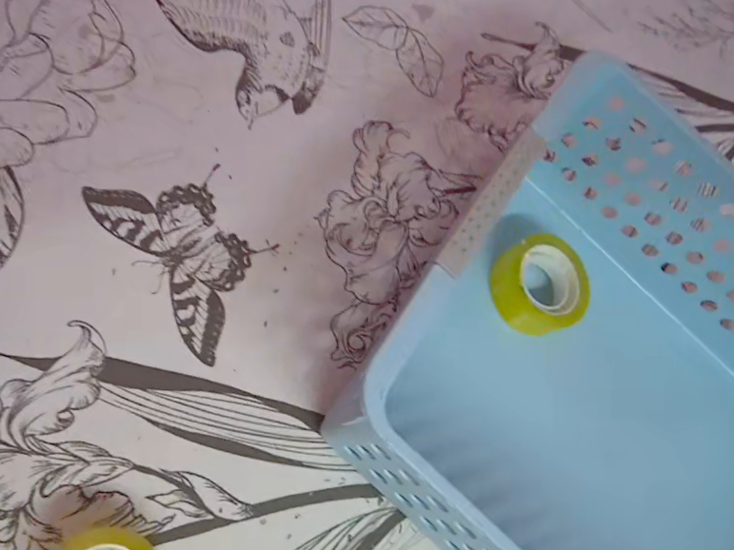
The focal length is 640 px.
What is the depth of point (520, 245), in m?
0.34
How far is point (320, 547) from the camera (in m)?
0.29
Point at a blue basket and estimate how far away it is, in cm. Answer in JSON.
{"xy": [710, 476], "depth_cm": 35.3}
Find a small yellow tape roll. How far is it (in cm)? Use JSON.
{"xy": [539, 262], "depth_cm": 34.8}
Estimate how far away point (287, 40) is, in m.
0.35
